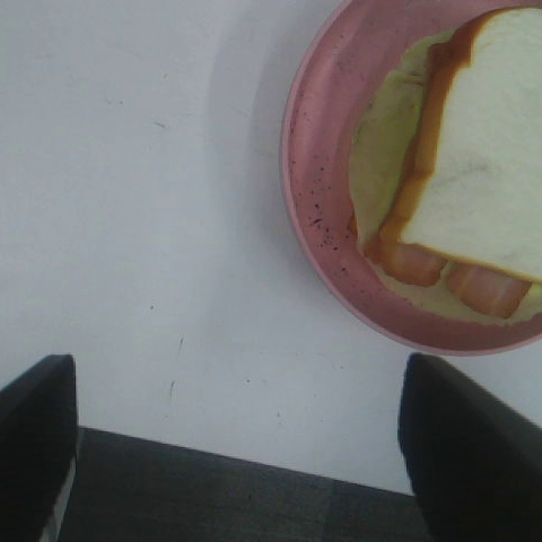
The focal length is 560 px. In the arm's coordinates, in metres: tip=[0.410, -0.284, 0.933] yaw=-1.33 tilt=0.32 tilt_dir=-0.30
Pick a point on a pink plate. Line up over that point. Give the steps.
Pink plate: pixel (360, 44)
Spot straight below the gripper: (175, 275)
Offset right in the picture ≈ 0.102 m
Offset up in the picture ≈ 0.124 m
Picture right, in the arm's axes = (cos(yaw), sin(yaw)) = (cos(-1.33), sin(-1.33)) = (0.238, -0.971)
Picture up, in the arm's axes = (-sin(yaw), cos(yaw)) = (0.971, 0.238)
Move = offset right × picture right + offset up × picture up = 0.102 × (0.238, -0.971) + 0.124 × (0.971, 0.238) = (0.145, -0.070) m
Target = tip + move = (0.410, -0.284) + (0.145, -0.070) = (0.555, -0.354) m
Distance to move = √(0.145² + (-0.070)²) = 0.161 m
Lined up already (within 0.02 m)? 0.161 ≥ 0.02, so no
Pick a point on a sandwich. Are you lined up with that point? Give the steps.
Sandwich: pixel (475, 160)
Spot straight below the gripper: (175, 275)
Offset right in the picture ≈ 0.140 m
Offset up in the picture ≈ 0.060 m
Picture right, in the arm's axes = (cos(yaw), sin(yaw)) = (cos(-1.33), sin(-1.33)) = (0.238, -0.971)
Picture up, in the arm's axes = (-sin(yaw), cos(yaw)) = (0.971, 0.238)
Move = offset right × picture right + offset up × picture up = 0.140 × (0.238, -0.971) + 0.060 × (0.971, 0.238) = (0.092, -0.122) m
Target = tip + move = (0.410, -0.284) + (0.092, -0.122) = (0.502, -0.406) m
Distance to move = √(0.092² + (-0.122)²) = 0.153 m
Lined up (within 0.02 m)? 0.153 ≥ 0.02, so no
